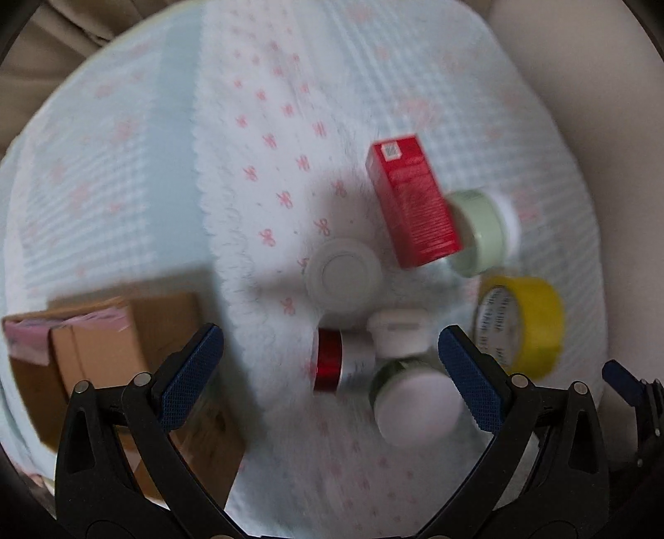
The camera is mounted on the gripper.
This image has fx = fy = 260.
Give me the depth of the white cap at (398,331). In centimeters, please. 18.2
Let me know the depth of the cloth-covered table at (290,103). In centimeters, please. 21.1
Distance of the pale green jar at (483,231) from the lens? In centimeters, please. 14.6
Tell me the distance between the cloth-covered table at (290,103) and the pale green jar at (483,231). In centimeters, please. 20.1
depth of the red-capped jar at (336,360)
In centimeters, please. 15.8
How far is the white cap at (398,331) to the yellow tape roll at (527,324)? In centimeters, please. 9.6
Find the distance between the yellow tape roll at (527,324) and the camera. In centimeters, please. 11.7
